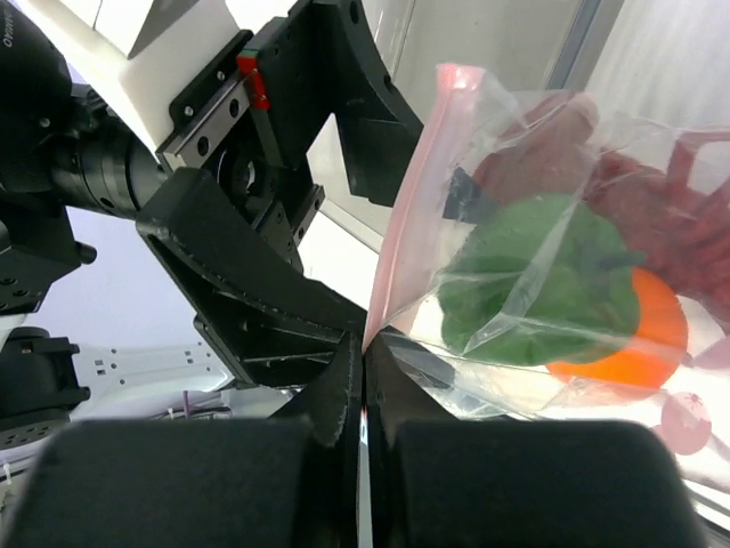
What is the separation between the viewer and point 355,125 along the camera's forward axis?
0.200 m

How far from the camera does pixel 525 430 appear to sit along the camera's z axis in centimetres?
3.3

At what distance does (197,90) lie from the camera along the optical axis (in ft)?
0.451

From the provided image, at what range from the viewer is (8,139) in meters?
0.153

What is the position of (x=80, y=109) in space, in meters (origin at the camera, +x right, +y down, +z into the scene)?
(-0.107, -0.063, 0.164)

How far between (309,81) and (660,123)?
27.4 cm

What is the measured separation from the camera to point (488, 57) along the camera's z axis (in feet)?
1.338

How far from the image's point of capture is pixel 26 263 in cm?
19.4

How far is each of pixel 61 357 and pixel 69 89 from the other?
34.6cm

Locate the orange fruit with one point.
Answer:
(639, 348)

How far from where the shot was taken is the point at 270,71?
0.502 feet

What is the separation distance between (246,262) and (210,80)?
60 mm

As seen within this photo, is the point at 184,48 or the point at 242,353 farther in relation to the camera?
the point at 242,353

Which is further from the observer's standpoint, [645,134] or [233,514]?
[645,134]

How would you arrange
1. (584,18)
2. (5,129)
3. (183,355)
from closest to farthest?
(5,129) → (584,18) → (183,355)

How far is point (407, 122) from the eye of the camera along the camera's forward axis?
0.634 feet

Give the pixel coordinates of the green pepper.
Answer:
[536,274]

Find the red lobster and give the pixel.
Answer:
(639,188)

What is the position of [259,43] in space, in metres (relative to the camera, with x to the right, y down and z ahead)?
(-0.037, -0.078, 0.148)

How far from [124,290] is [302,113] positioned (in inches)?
29.59
